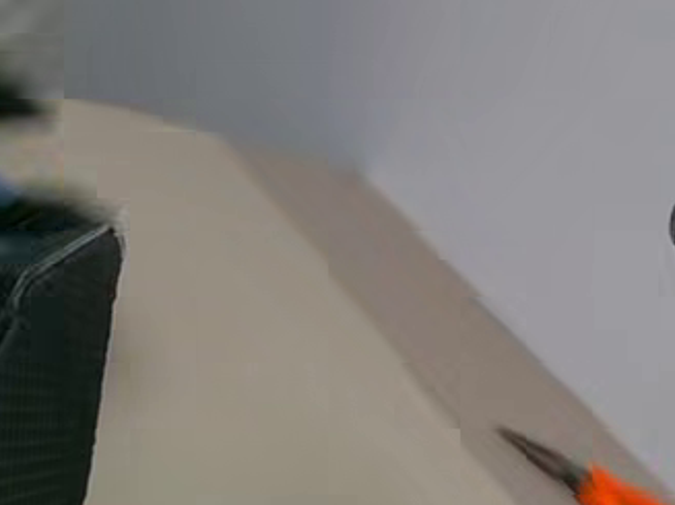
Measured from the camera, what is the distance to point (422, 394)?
610 mm

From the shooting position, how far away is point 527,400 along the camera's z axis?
680 millimetres

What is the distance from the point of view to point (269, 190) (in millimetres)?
845

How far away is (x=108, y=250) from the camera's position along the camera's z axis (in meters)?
0.096

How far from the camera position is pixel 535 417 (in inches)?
26.08

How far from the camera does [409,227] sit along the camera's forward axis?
2.734ft

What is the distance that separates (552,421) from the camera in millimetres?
667

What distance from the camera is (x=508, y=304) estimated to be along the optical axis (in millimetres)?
751

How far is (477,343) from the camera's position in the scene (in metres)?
0.745
